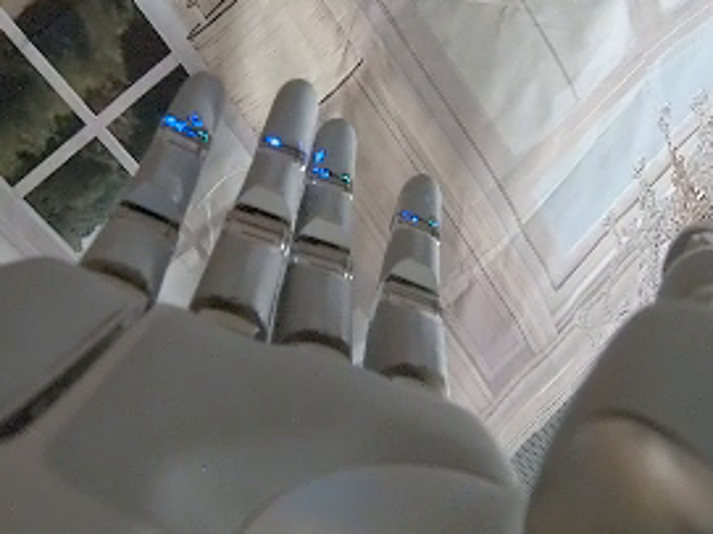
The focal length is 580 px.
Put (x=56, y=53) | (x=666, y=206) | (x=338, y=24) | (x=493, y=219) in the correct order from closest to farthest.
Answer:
(x=56, y=53), (x=338, y=24), (x=493, y=219), (x=666, y=206)

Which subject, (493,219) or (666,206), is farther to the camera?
(666,206)

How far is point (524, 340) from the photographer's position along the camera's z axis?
1.998 ft

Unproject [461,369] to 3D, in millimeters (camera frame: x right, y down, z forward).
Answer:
(103, 91, 587)

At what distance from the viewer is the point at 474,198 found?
0.536 meters

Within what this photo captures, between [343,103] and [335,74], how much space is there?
0.025 metres

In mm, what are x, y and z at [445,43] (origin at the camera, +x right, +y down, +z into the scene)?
(79, -183, 504)

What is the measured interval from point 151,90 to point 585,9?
0.384m

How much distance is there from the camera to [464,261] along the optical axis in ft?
1.816

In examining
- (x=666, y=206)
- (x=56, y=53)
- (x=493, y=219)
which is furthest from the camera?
(x=666, y=206)

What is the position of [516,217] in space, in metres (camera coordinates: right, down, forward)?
(0.152, -0.045, 0.555)

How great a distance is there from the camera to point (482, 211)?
0.542 metres

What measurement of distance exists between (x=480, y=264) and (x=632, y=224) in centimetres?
19.4

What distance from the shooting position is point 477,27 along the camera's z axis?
1.644ft

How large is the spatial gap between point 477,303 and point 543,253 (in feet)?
0.270

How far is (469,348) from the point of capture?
0.583 meters

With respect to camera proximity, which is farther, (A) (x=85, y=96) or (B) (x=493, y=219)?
(B) (x=493, y=219)

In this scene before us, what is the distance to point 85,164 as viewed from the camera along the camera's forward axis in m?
0.484

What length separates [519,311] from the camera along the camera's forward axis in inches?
23.33

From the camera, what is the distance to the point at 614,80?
0.543m

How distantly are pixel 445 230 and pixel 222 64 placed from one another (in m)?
0.241

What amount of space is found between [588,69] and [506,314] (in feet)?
0.742

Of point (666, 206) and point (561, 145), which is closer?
point (561, 145)
